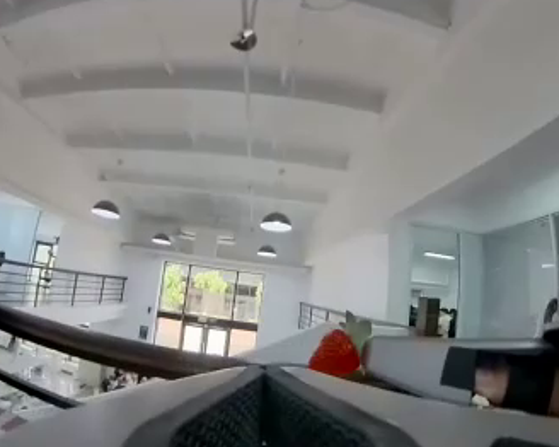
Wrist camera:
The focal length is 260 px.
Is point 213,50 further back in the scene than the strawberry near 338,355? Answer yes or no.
yes
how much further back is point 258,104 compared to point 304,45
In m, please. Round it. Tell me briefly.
That's about 0.8 m.
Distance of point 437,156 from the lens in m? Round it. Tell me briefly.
2.1 m from the camera.
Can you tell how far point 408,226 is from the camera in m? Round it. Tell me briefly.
3.2 m, roughly.
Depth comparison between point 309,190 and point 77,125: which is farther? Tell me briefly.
Point 309,190 is further.
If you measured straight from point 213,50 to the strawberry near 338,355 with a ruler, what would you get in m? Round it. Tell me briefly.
Estimated: 3.2 m.
